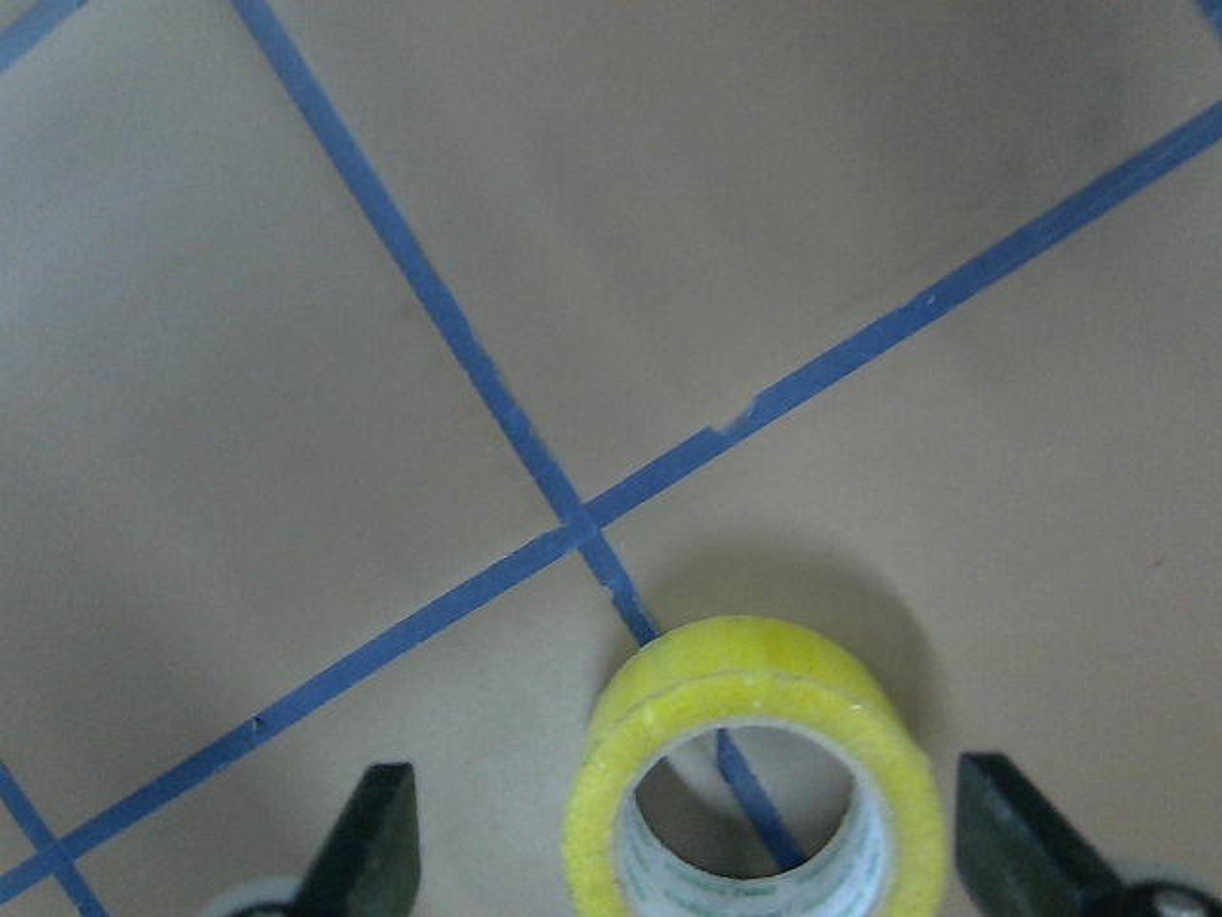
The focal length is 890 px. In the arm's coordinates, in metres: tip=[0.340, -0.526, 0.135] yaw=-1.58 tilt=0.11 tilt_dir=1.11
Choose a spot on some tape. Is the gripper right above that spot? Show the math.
Tape: at (718, 673)
Where the gripper would land: (693, 602)
Offset right in the image: about 0.008 m
Offset up in the image: about -0.011 m
Image right, in the arm's axes = (cos(yaw), sin(yaw)) = (cos(-1.58), sin(-1.58)) = (-0.009, -1.000)
Image up, in the arm's axes = (-sin(yaw), cos(yaw)) = (1.000, -0.009)
Move = offset right * image right + offset up * image up = 0.008 * (-0.009, -1.000) + (-0.011) * (1.000, -0.009) = (-0.011, -0.008) m
Target = tip + move = (0.340, -0.526) + (-0.011, -0.008) = (0.329, -0.534) m
Length of the move = sqrt((-0.011)^2 + (-0.008)^2) = 0.014 m
Lined up (within 0.02 m)? 0.014 < 0.02, so yes
